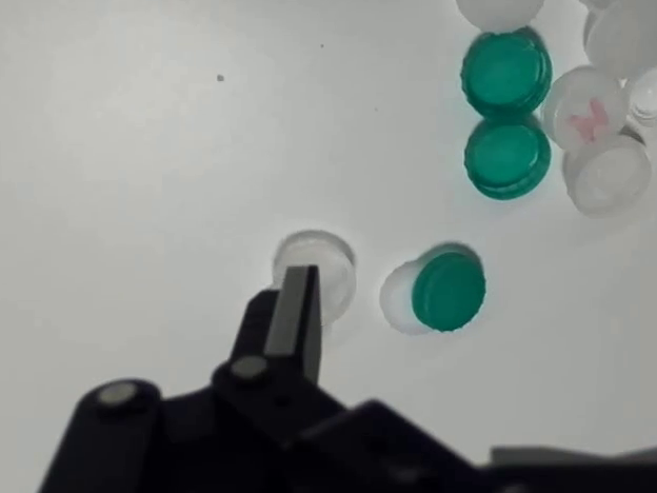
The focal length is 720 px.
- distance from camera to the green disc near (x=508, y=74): 31.7 centimetres.
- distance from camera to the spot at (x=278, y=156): 32.9 centimetres.
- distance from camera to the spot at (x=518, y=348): 40.5 centimetres.
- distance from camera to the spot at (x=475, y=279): 36.3 centimetres.
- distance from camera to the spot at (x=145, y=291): 35.5 centimetres.
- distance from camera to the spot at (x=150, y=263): 34.8 centimetres.
